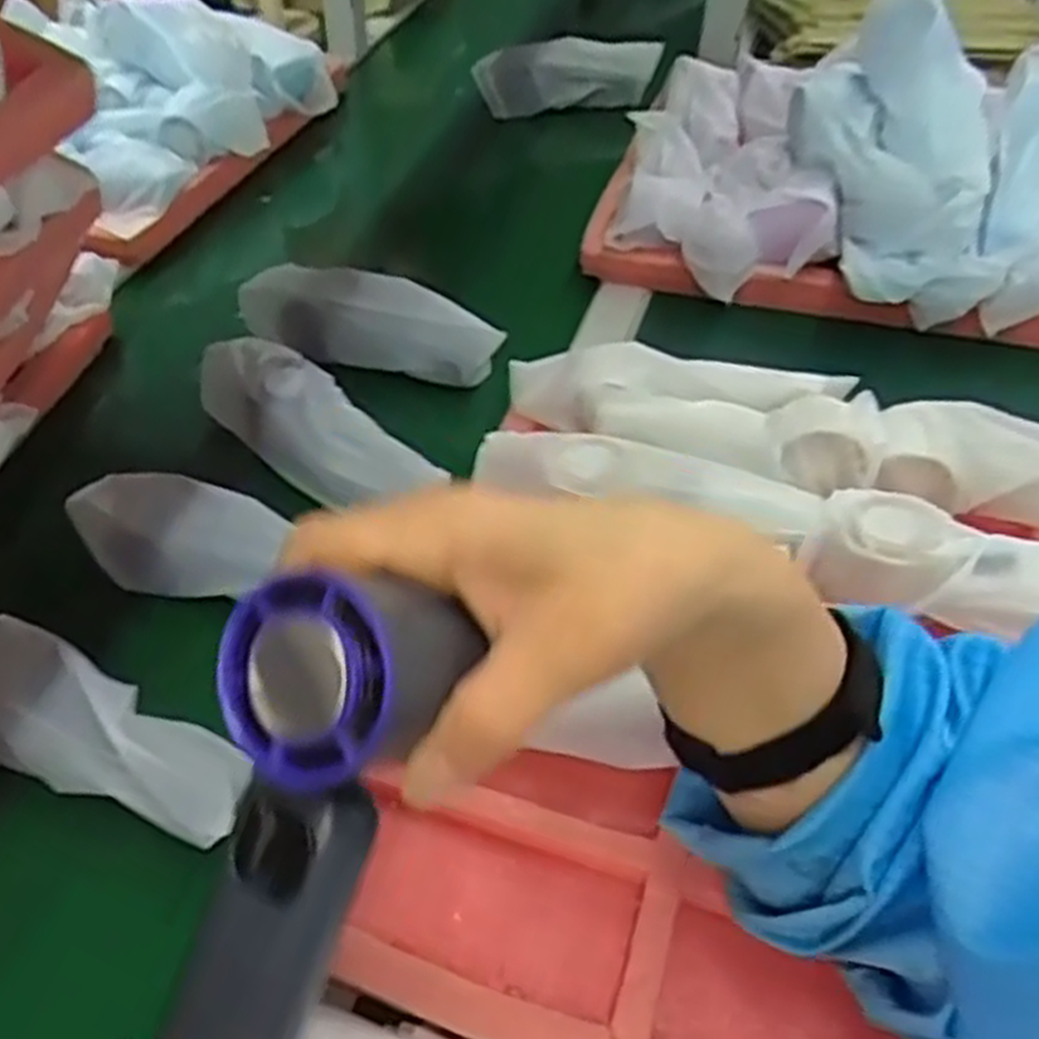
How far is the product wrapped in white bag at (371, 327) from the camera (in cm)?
72.0
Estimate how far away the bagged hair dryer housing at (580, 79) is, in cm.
99.9
